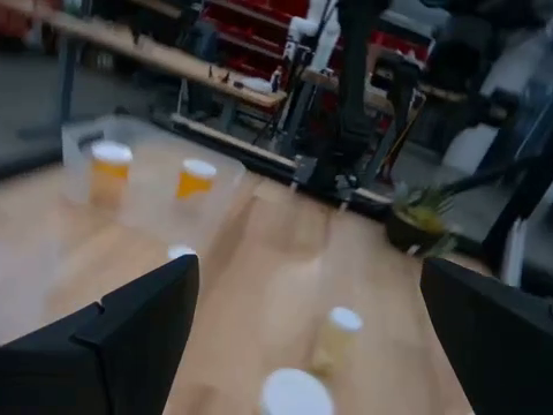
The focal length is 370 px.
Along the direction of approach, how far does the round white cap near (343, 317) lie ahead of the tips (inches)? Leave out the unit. 6.8
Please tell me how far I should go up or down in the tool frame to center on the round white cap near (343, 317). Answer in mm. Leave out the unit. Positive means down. +140
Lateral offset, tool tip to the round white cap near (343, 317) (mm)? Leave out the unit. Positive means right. +43
